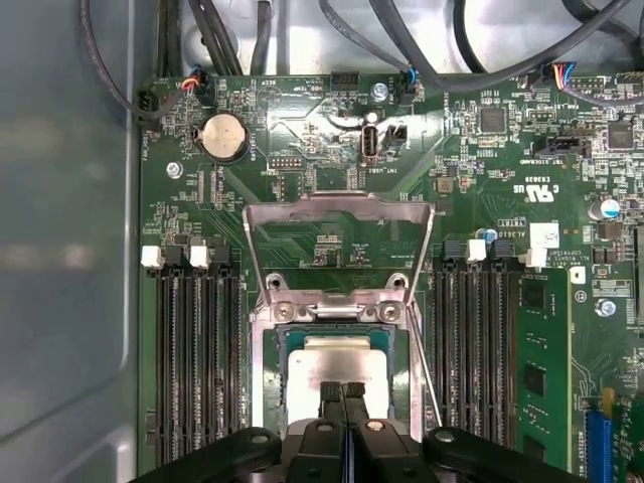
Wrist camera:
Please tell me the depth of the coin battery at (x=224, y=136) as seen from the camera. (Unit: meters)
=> 0.177 meters.
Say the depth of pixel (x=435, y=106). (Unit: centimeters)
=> 18.2 centimeters.
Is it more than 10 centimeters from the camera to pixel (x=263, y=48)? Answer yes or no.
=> Yes.
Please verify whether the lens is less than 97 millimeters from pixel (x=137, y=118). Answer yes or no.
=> No.
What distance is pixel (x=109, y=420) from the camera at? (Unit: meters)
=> 0.162 meters.
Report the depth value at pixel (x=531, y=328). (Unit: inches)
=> 6.4 inches.
